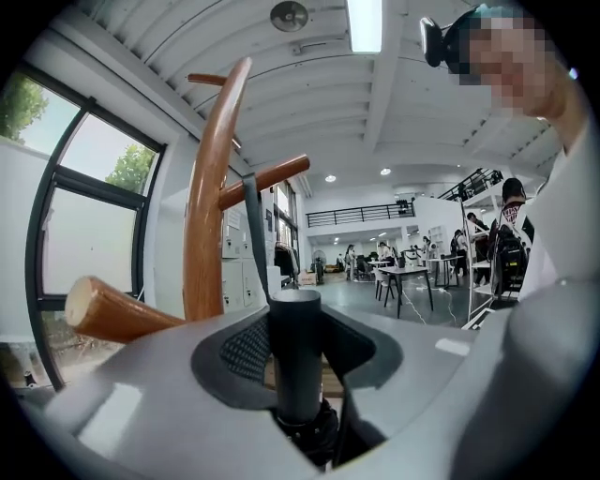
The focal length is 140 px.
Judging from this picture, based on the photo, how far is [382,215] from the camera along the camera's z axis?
5795 millimetres

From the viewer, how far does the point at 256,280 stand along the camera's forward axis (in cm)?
150.4

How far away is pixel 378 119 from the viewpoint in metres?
1.177

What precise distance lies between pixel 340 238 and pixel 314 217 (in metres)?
1.672

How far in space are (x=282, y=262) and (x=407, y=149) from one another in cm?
334.9

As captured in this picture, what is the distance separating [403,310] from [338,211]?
188.25 inches

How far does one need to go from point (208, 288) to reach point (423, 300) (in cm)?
391.6

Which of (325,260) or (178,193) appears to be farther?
(325,260)

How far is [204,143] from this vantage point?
11.3 cm

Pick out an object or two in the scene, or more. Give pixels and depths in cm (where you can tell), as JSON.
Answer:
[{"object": "angled peg", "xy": [272, 176], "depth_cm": 13.3}, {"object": "dark strap", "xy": [252, 234]}]

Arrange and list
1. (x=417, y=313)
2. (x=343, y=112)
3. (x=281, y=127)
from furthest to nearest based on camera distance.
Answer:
1. (x=417, y=313)
2. (x=281, y=127)
3. (x=343, y=112)

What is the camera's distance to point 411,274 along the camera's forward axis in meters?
1.949

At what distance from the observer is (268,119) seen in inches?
53.73

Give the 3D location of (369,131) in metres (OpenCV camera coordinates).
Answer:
(0.908, -1.359, 1.435)

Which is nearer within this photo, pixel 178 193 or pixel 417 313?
pixel 178 193

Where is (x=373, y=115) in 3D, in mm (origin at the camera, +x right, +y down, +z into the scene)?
(851, -1391, 1189)

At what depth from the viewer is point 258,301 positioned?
58.30 inches

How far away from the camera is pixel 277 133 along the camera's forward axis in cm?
162.4
